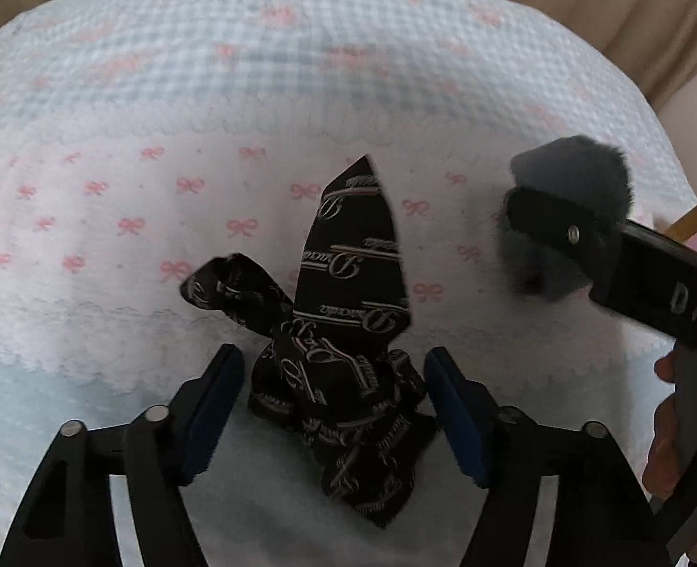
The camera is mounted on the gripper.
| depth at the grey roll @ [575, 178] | 11 cm |
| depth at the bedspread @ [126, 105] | 15 cm |
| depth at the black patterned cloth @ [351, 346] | 9 cm |
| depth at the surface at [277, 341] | 10 cm |
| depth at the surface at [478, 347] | 14 cm |
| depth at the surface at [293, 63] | 19 cm |
